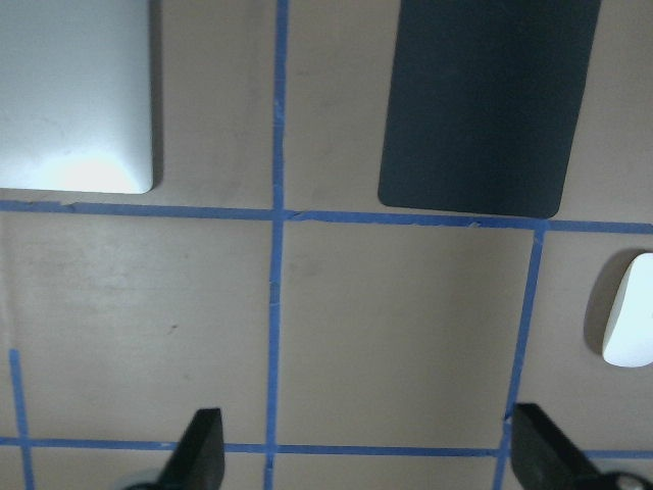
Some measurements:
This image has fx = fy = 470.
Distance of pixel 286,19 from the lens? Round it. 15 inches
Between pixel 88,364 and pixel 303,42, which is nearer the lens? pixel 303,42
What's the distance from my viewpoint to pixel 624,444? Round it. 19 inches
From pixel 248,172, how far is pixel 303,42? Round it. 5 inches
